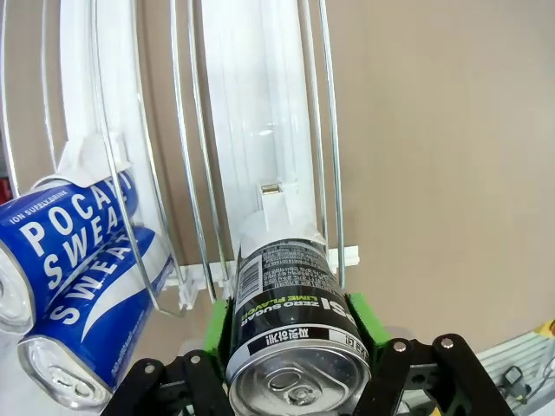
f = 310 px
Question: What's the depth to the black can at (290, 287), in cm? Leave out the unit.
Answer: 12.2

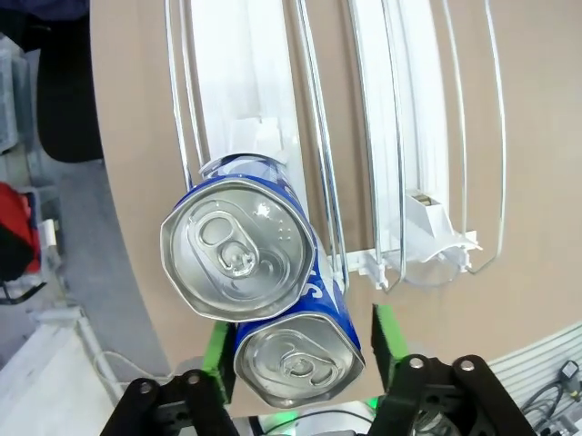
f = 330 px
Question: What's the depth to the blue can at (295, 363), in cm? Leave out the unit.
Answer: 12.4

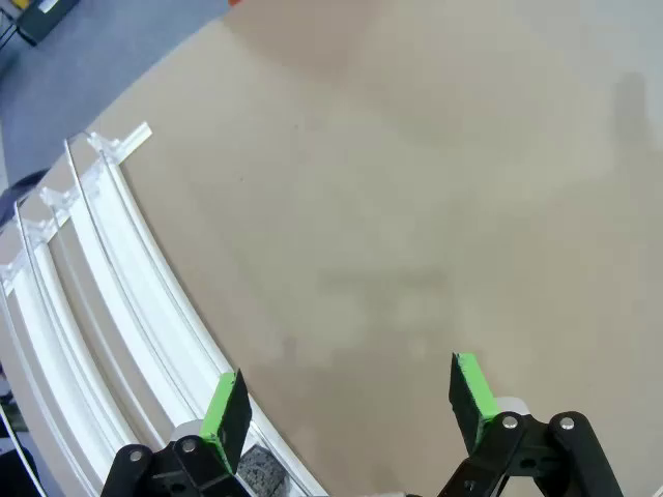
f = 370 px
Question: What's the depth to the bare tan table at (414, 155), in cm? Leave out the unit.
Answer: 25.1

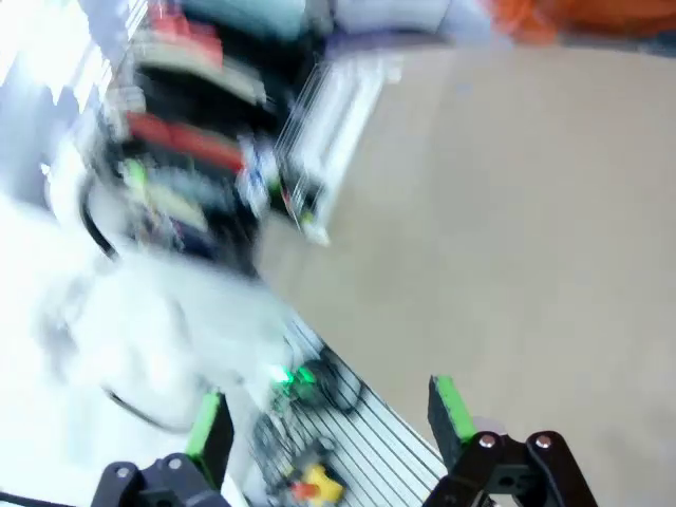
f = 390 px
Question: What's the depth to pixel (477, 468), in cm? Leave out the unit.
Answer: 8.6

